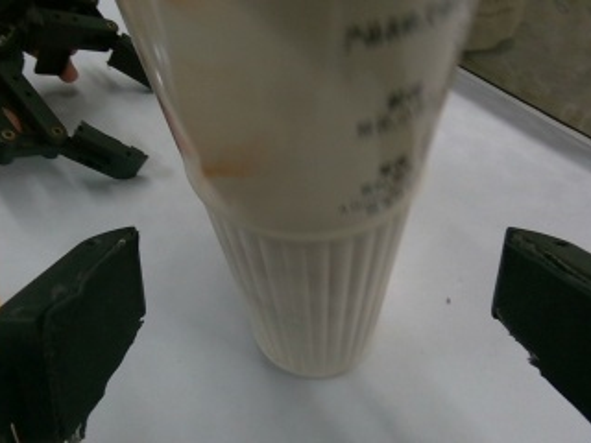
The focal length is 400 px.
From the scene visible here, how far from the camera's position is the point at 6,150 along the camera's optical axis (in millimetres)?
186

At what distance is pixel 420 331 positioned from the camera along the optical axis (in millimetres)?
177

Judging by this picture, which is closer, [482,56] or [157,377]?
[157,377]

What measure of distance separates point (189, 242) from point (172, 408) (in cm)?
8.1

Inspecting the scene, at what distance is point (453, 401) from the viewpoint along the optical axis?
0.160 metres

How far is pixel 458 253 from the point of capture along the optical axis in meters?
0.197

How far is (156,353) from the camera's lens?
178mm

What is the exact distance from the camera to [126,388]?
170mm

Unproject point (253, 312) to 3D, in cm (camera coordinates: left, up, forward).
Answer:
(1.5, -3.2, 14.2)

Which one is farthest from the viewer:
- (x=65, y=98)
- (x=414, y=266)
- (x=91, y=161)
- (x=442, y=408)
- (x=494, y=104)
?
(x=65, y=98)

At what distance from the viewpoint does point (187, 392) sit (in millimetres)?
168

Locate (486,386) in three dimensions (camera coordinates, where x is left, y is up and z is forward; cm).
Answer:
(-7.7, -6.6, 16.3)

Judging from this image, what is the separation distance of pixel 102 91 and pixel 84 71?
34 mm

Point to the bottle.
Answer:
[311,185]

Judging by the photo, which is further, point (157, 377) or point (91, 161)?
point (91, 161)

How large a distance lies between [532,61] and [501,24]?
0.028 metres

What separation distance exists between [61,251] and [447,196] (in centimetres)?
21.0

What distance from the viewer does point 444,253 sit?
19.7 centimetres
